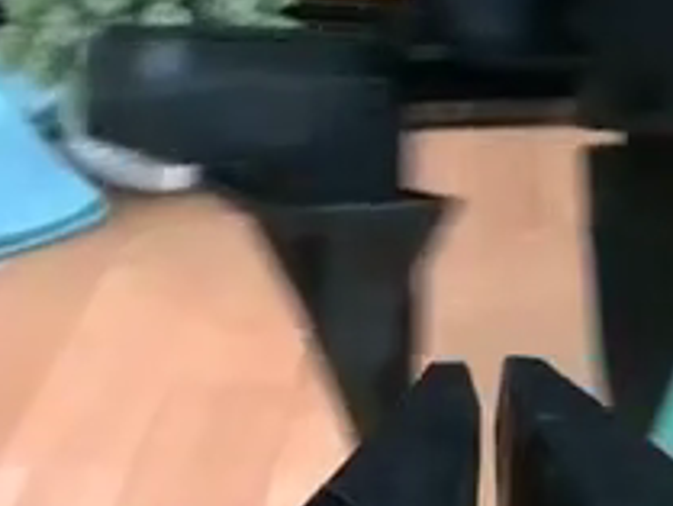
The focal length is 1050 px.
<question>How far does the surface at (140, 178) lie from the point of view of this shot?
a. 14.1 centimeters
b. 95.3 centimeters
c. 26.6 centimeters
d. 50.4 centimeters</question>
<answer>d. 50.4 centimeters</answer>
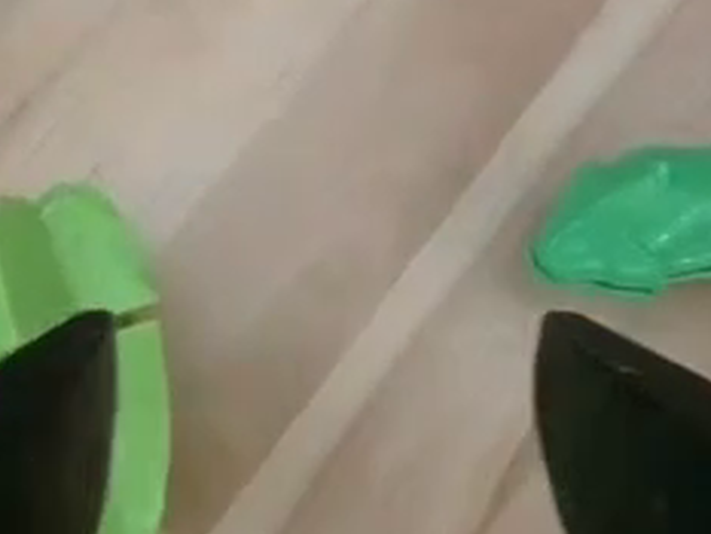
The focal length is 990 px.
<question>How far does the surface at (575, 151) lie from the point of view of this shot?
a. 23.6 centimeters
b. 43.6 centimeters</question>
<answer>a. 23.6 centimeters</answer>
